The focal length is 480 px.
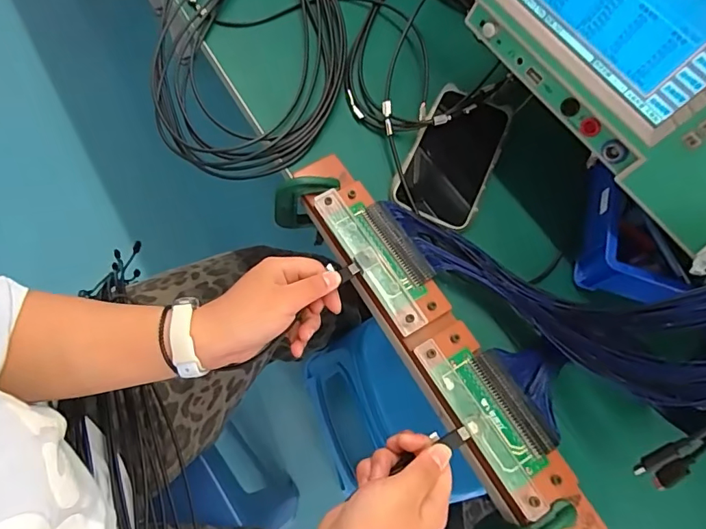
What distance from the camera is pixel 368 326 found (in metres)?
0.724

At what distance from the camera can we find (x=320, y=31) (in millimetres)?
505

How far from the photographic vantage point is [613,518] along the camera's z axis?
1.311ft

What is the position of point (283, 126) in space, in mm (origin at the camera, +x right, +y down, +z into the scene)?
(-69, -135, 461)

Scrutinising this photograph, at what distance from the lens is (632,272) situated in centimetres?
39.7

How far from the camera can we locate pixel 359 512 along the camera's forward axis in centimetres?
31.7

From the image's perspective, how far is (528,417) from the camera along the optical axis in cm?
37.7

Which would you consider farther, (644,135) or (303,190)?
(303,190)

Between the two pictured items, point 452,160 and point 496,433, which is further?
point 452,160

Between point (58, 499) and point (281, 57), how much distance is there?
1.565 ft

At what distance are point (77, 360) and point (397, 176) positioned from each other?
1.021ft

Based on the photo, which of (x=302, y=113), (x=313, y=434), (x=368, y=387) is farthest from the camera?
(x=313, y=434)

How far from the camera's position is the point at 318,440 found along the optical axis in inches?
40.99

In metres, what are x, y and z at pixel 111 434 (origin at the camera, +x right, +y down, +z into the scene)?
(-0.243, 0.171, 0.462)

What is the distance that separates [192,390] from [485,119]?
44.9cm

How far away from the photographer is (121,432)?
469 millimetres

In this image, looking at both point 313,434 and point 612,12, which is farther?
point 313,434

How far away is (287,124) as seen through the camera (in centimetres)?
46.3

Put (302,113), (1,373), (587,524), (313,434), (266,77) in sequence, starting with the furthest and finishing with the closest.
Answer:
1. (313,434)
2. (266,77)
3. (302,113)
4. (587,524)
5. (1,373)

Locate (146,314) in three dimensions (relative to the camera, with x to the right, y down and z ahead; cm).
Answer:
(-16.7, 4.0, 37.0)

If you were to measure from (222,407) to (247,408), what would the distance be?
55.5 centimetres

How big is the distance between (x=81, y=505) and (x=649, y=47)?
0.485 m

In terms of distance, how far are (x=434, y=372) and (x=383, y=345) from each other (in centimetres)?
32.7
